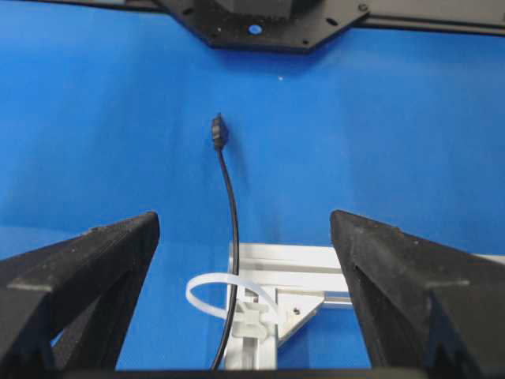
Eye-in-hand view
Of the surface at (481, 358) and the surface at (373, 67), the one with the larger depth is the surface at (373, 67).
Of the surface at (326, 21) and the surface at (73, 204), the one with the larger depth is the surface at (326, 21).
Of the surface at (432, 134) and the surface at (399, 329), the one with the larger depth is the surface at (432, 134).
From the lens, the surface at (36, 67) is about 41.5 cm away.
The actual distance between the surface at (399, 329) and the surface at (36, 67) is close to 38.5 cm.
